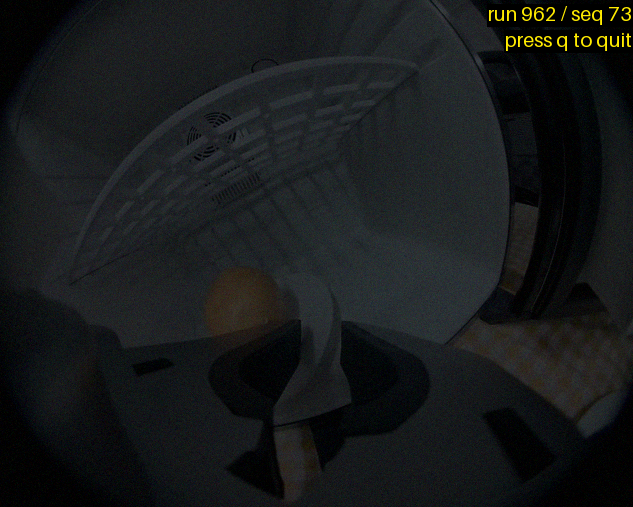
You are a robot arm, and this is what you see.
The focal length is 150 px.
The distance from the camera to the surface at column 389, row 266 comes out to 163 mm.
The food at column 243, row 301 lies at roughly 105 mm from the camera.
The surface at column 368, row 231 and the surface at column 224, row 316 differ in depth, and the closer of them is the surface at column 224, row 316.
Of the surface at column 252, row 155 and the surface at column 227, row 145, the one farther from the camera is the surface at column 252, row 155.
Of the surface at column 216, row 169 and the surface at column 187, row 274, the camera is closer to the surface at column 216, row 169.
